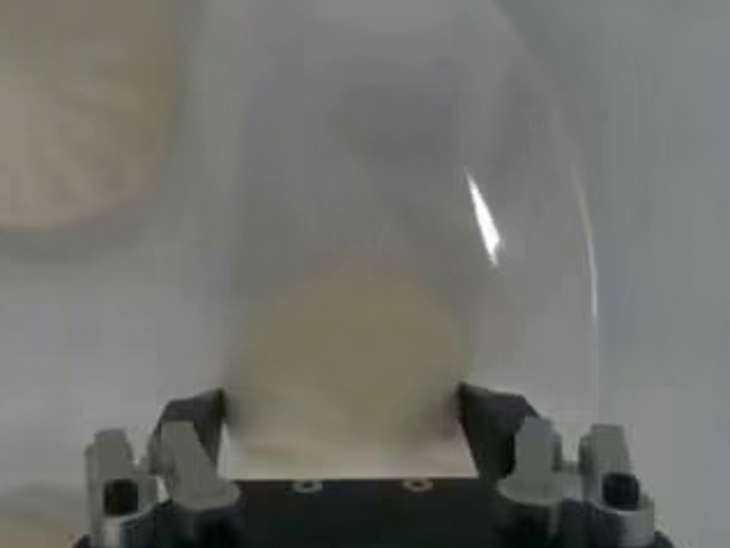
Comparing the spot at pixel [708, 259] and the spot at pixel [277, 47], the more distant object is the spot at pixel [708, 259].
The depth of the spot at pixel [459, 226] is 246 millimeters.
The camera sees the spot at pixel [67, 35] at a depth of 205 millimeters.
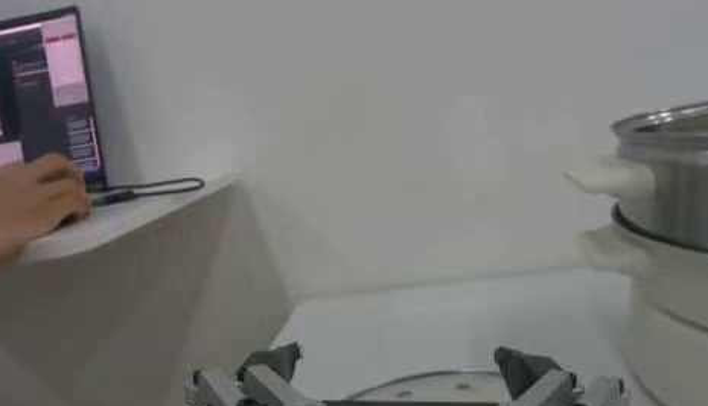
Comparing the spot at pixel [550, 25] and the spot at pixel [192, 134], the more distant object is the spot at pixel [192, 134].
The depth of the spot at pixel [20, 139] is 790 millimeters.
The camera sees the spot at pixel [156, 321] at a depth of 810 millimeters.
